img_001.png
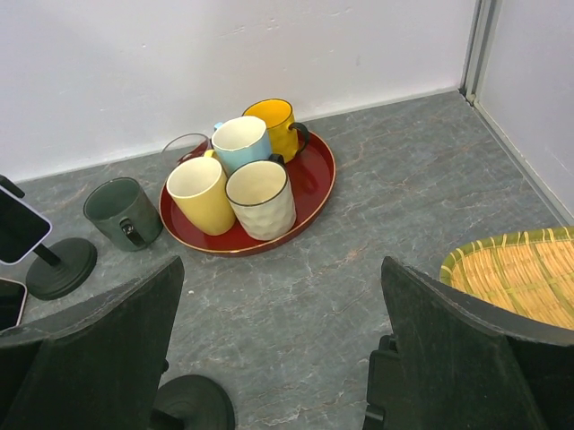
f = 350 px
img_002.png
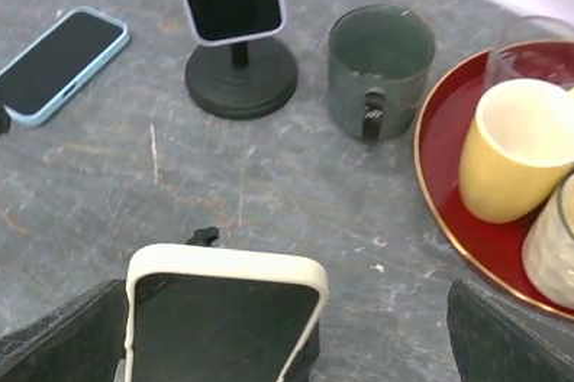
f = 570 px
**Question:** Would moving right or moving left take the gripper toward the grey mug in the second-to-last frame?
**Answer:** Left.

